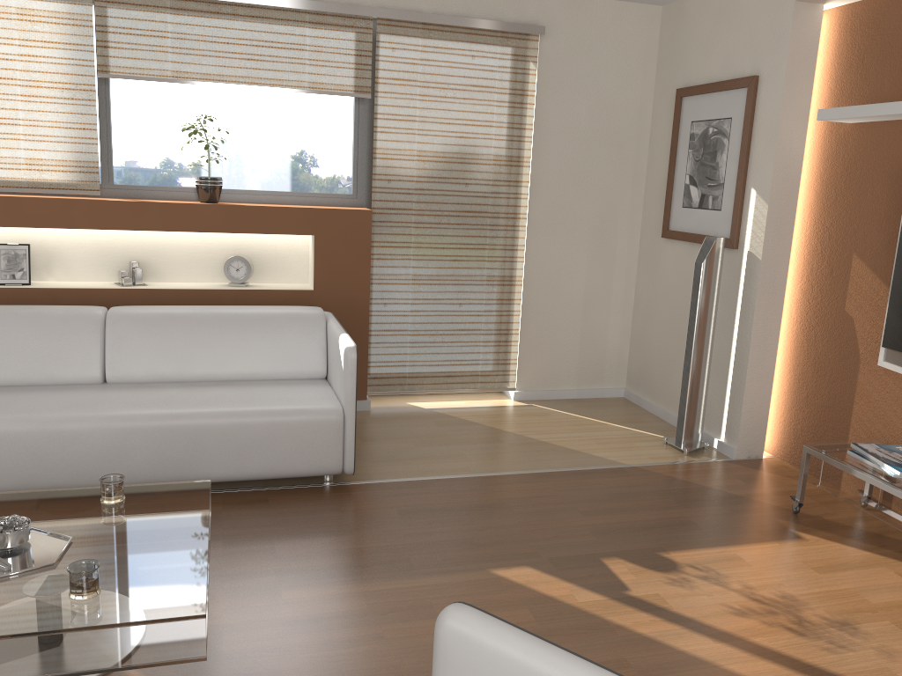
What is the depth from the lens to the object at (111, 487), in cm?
258.8
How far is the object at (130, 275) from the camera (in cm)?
436.3
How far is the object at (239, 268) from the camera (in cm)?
451.9
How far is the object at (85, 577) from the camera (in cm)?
201.9
